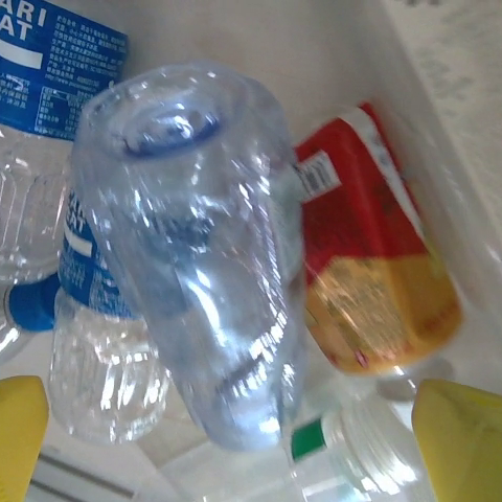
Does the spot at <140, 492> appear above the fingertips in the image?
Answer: no
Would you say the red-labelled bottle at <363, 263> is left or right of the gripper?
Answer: right
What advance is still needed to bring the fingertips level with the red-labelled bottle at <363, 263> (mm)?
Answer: 51
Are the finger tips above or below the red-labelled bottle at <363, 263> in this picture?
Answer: below
